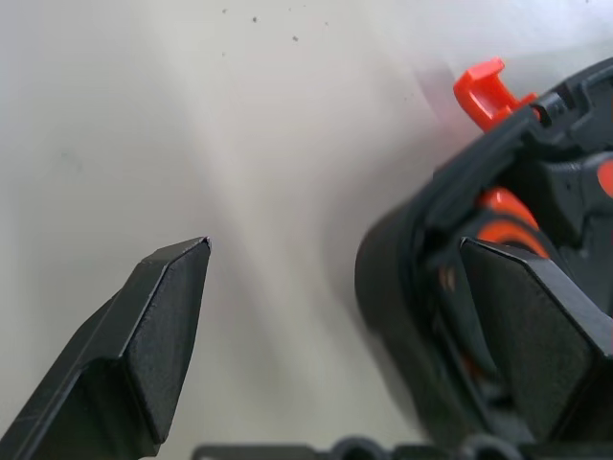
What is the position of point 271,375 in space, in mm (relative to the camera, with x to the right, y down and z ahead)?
(-10, 43, 112)

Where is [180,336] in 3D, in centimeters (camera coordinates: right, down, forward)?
(-2.6, 2.2, 7.9)

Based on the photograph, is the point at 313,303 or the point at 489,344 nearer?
the point at 489,344

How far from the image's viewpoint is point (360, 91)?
6.37 inches

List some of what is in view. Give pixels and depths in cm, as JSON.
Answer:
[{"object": "glossy orange latch", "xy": [488, 84], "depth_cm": 16.6}]

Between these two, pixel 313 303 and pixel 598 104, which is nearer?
pixel 313 303

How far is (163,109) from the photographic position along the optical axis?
5.07 inches

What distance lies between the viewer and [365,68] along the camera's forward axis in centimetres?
16.7

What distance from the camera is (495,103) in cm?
16.8

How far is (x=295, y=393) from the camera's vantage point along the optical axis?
0.114m

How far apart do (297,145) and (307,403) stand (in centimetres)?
9.0

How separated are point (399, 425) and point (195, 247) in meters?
0.093

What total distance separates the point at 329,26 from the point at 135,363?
0.160 m

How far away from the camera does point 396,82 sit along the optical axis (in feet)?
0.567

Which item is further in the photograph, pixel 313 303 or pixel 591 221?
pixel 591 221

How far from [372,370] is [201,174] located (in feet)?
0.289

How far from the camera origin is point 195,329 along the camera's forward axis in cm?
9.0

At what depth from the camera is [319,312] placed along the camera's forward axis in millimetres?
127
